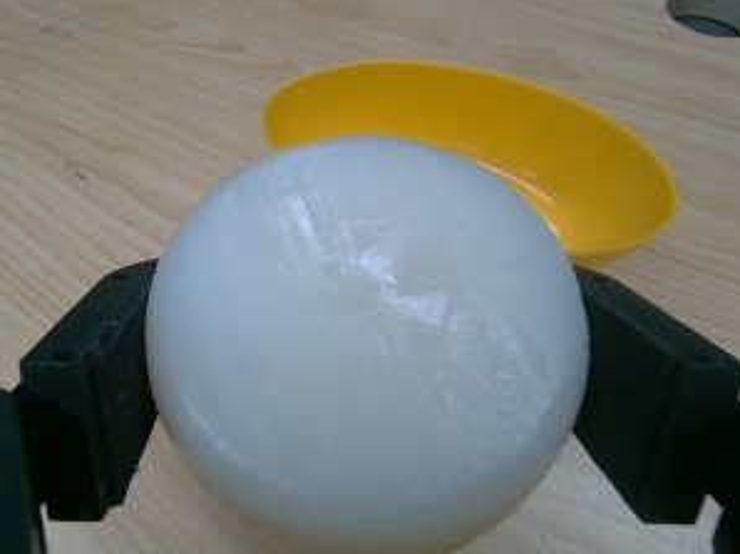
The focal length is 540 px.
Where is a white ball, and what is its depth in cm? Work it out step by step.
Location: (368, 354)
Edge pixels: (212, 191), (520, 499)
Size in the image = sqrt((520 - 212)**2 + (499 - 191)**2) = 436 px
Real size ~ 6.1 cm
Depth = focal length * real size / size in the image = 540 * 6.1 / 436 = 7.6 cm
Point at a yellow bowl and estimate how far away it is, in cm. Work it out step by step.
Location: (577, 165)
Edge pixels: (306, 77), (669, 218)
Size in the image = sqrt((669 - 306)**2 + (218 - 77)**2) = 389 px
Real size ~ 12.3 cm
Depth = focal length * real size / size in the image = 540 * 12.3 / 389 = 17.1 cm
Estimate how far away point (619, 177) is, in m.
0.170
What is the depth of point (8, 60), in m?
0.311
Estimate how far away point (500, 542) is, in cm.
15.4
